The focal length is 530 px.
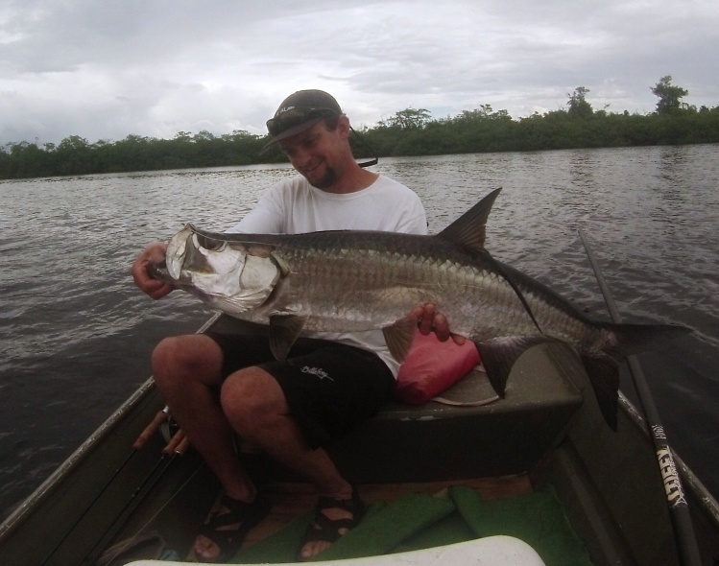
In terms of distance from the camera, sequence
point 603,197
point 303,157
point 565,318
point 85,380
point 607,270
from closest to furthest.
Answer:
1. point 565,318
2. point 303,157
3. point 85,380
4. point 607,270
5. point 603,197

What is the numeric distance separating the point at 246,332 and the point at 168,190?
122ft

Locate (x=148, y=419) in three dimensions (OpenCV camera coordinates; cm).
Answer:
(-149, 97, 377)

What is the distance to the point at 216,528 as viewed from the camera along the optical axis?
10.2 ft

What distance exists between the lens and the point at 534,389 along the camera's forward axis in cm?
349

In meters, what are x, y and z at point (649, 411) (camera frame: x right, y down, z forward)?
(1.62, 0.72, 2.97)

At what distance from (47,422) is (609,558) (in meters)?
6.55

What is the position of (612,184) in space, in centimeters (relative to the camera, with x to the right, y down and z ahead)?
(1220, -474, 2562)

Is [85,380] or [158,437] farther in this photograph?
[85,380]

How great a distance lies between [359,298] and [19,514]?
78.2 inches

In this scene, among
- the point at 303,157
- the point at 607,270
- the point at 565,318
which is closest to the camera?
the point at 565,318

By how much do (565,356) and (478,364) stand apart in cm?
76

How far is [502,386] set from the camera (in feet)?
9.25

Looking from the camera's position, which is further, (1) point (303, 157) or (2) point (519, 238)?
(2) point (519, 238)

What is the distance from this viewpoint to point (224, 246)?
2967 mm

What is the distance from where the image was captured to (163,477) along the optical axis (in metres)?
3.44

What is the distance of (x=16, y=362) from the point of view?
8.34 metres

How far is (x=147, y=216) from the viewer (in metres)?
24.0

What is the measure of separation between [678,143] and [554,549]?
242 feet

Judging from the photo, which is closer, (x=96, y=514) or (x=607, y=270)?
(x=96, y=514)

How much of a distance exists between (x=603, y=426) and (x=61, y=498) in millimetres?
3200

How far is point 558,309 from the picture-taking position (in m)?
2.88

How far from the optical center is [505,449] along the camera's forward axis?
3531 mm
